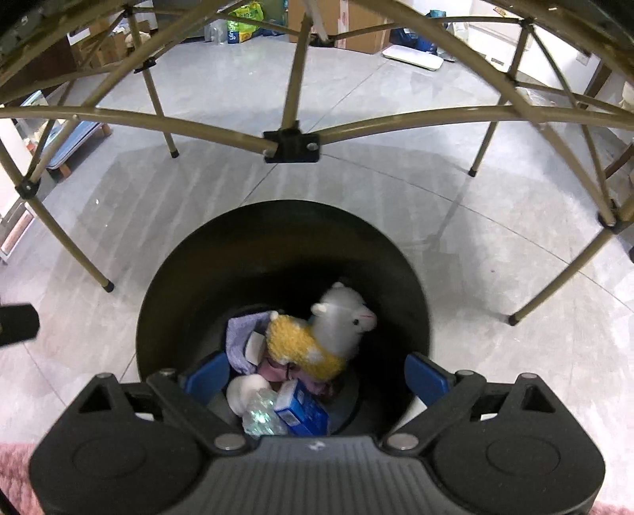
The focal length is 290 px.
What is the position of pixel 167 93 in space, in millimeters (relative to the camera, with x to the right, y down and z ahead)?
(-664, -848, 966)

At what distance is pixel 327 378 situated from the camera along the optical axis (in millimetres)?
331

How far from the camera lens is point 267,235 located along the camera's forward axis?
0.278 metres

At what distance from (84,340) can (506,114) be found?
737mm

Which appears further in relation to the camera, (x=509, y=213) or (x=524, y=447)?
(x=509, y=213)

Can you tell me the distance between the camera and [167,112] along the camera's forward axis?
2.827 ft

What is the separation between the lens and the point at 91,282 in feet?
1.708

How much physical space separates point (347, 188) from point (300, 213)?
1.382ft

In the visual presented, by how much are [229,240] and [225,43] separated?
74.32 inches

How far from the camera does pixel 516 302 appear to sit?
513 millimetres

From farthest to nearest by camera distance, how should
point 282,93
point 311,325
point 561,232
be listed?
point 282,93
point 561,232
point 311,325

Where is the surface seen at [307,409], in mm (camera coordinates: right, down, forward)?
(-12, 143, 319)

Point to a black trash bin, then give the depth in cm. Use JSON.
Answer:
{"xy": [167, 317], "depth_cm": 23.0}

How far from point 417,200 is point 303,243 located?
444 millimetres

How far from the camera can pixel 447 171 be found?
68.9 cm

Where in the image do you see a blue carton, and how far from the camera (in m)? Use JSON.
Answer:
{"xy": [303, 412], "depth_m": 0.312}

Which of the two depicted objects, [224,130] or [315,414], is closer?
[224,130]

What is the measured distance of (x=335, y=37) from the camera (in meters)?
0.413

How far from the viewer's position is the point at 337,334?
308 millimetres
